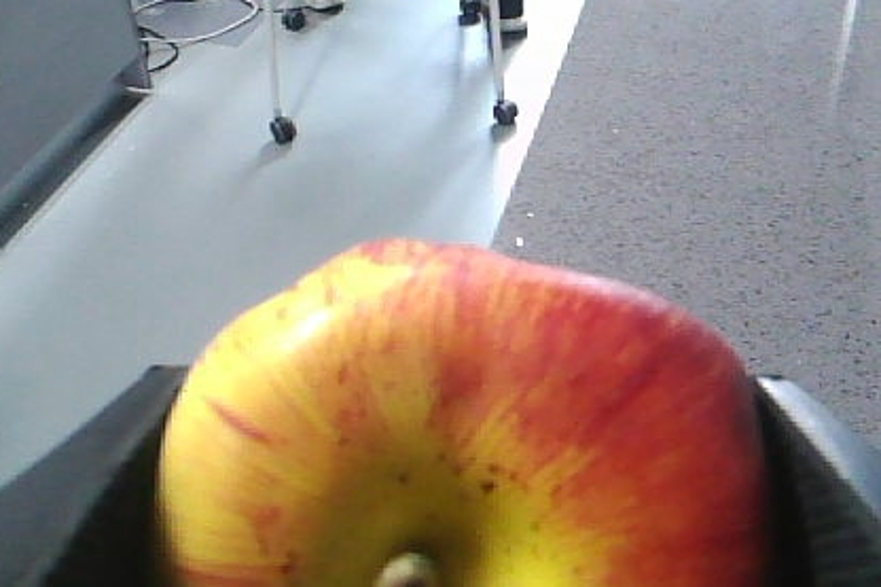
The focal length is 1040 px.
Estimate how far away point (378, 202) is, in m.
2.205
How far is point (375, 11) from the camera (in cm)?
288.3
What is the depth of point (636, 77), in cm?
93.5
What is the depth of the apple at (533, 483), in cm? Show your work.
True span ≈ 5.8 cm
Edge pixels: (159, 483), (763, 483)
Span in the image = 763 − 159 = 604 px
Distance = focal length × true span / span in the image = 1040 × 5.8 / 604 = 10.0 cm
